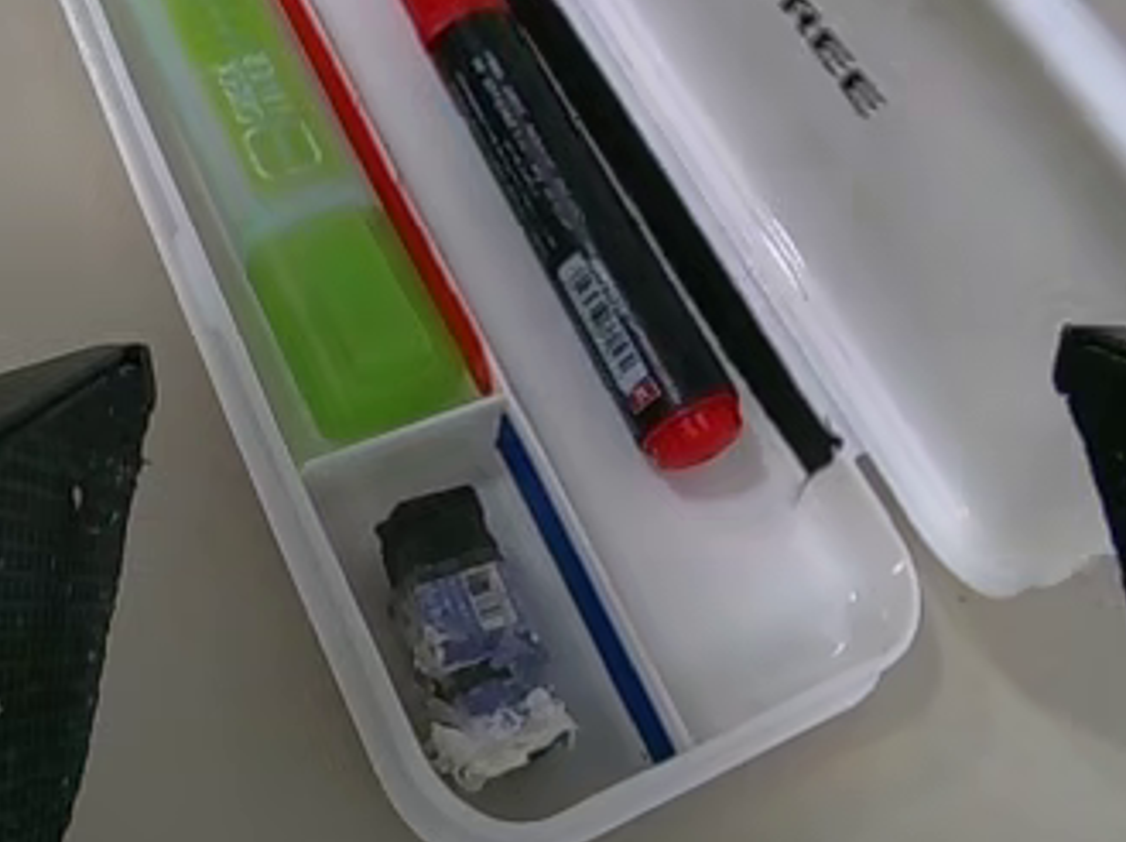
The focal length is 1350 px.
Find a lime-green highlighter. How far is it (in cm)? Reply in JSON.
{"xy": [374, 364], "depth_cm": 22.4}
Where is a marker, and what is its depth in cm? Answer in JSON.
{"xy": [655, 364], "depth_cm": 22.9}
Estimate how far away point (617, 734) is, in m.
0.204
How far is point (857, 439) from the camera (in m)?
0.232
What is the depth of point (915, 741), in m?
0.211
